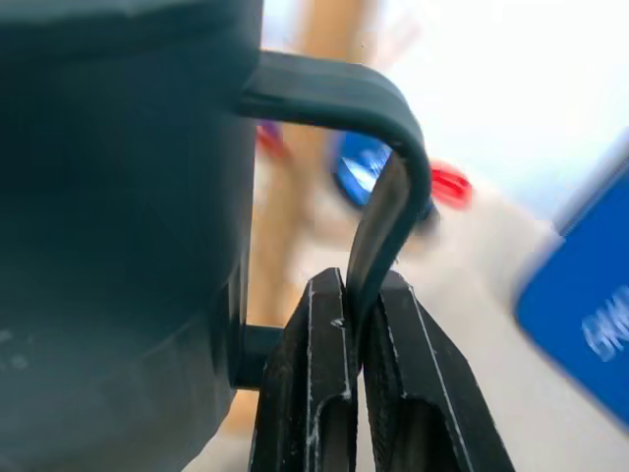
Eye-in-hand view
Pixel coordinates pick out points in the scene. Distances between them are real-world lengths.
[request] Distance, point [332, 270] to point [213, 420]?
[reply] 1.9 inches.
[request] Distance, point [329, 330] to point [342, 285]?
[reply] 0.5 inches.
[request] Distance, point [616, 298] to point [387, 86]?
[reply] 11.7 inches.
[request] How far into the scene is point [462, 432], counting from the camera?
[reply] 2.2 inches.
